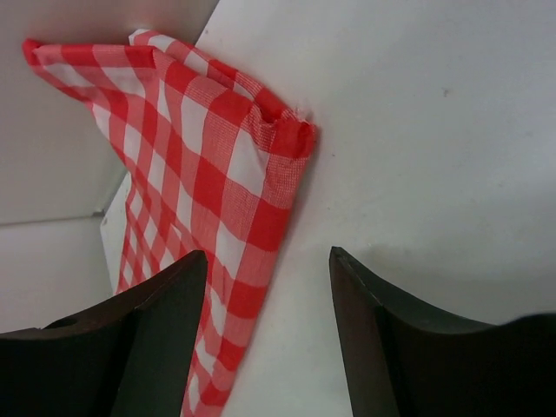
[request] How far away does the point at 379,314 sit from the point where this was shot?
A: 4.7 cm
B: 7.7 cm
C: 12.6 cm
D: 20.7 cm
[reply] B
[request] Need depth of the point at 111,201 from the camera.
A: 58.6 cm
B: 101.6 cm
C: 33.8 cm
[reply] A
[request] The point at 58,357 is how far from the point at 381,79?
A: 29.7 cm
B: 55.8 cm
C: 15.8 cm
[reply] C
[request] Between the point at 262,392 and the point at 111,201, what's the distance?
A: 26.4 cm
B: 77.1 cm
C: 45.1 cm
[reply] C
